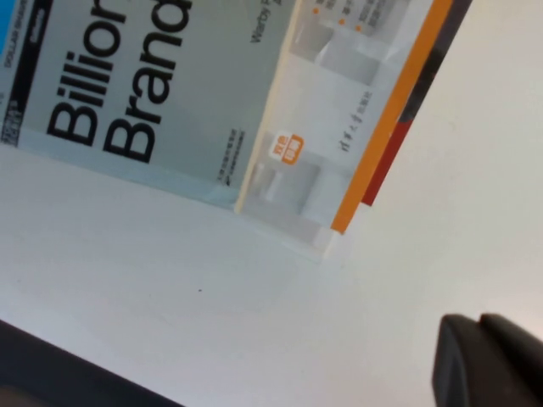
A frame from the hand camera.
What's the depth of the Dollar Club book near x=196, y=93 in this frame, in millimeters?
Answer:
228 millimeters.
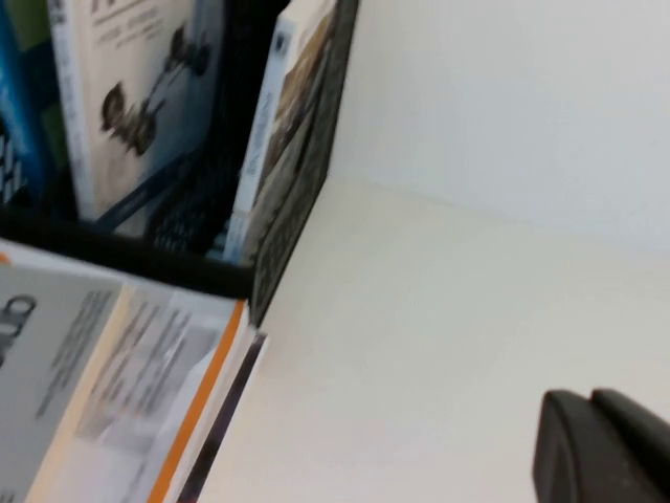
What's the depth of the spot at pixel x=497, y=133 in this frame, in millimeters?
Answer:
614 millimeters.
